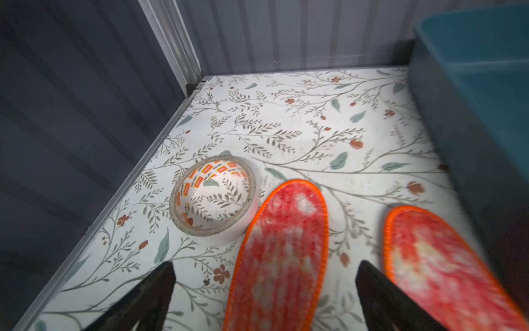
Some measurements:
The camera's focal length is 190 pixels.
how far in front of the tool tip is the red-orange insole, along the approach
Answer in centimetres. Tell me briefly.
5.6 cm forward.
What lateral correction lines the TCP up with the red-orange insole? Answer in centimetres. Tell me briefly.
1.4 cm to the right to line up with the red-orange insole.
